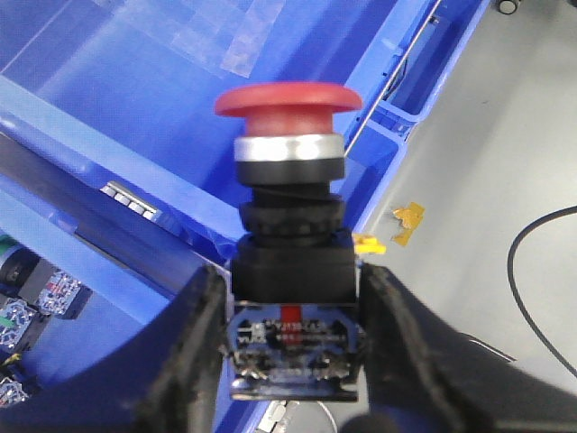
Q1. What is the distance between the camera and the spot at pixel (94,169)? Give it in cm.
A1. 24.9

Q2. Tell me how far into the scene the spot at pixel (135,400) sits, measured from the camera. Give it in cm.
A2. 6.1

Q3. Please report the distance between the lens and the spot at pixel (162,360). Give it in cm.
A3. 7.3

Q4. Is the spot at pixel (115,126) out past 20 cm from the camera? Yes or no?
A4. Yes

